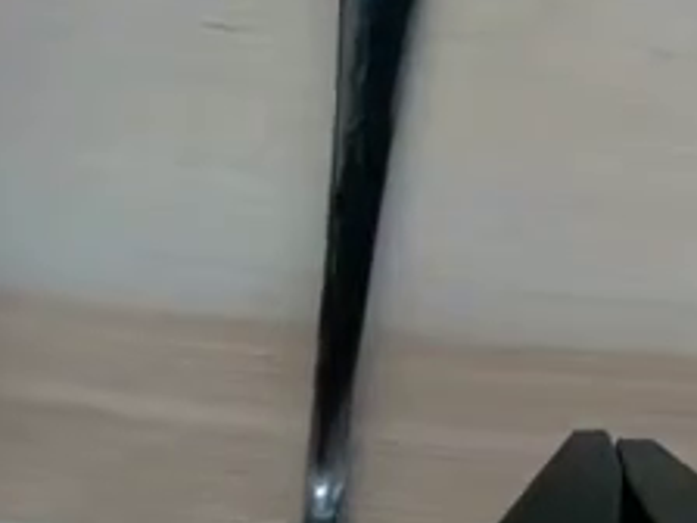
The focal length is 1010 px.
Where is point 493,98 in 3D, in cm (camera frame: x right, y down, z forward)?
(1.9, -2.1, 13.1)

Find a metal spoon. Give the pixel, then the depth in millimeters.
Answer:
(343, 210), 137 millimeters

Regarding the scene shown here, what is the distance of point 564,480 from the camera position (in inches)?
3.48

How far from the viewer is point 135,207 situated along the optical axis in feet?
0.46

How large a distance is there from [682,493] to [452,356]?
0.06m

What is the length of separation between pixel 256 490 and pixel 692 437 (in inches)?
2.51

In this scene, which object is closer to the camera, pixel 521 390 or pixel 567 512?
pixel 567 512

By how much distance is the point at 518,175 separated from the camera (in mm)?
134

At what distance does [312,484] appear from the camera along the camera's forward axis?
0.15 m

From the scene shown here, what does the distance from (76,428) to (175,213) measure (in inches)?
1.37

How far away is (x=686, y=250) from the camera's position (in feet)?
0.44

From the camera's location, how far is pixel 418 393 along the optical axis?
14.3 cm

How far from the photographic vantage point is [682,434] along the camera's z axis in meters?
0.14

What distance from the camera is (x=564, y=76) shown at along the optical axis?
0.13 meters

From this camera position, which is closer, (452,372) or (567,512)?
(567,512)

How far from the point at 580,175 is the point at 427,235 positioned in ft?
0.07

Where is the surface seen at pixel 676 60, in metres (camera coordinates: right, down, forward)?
(0.043, -0.026, 0.127)
